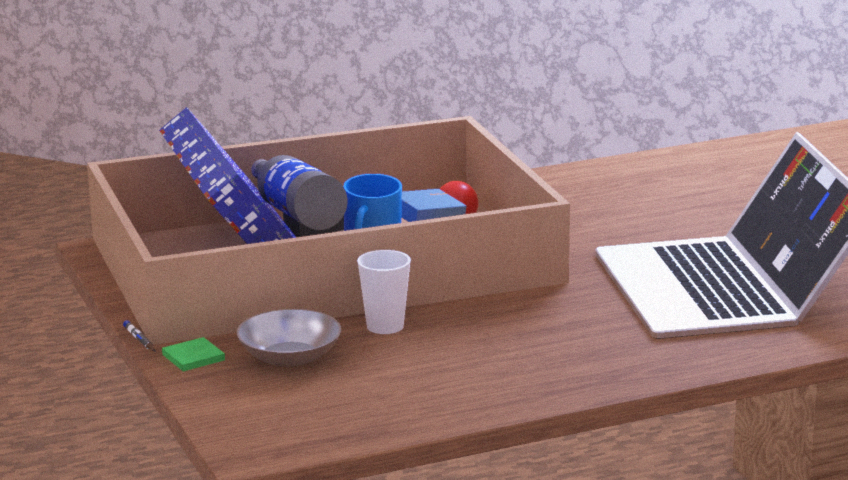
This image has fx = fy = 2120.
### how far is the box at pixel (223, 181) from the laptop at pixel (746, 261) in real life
0.76 meters

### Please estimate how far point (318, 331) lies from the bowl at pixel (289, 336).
0.04 meters

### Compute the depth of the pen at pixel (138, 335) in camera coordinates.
2.82 meters

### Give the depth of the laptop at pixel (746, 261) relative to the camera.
3.03 meters

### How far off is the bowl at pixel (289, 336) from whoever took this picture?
2.81 meters

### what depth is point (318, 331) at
2.81 meters

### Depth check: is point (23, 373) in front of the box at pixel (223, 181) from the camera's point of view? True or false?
false

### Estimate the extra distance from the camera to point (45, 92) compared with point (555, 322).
3.19 meters

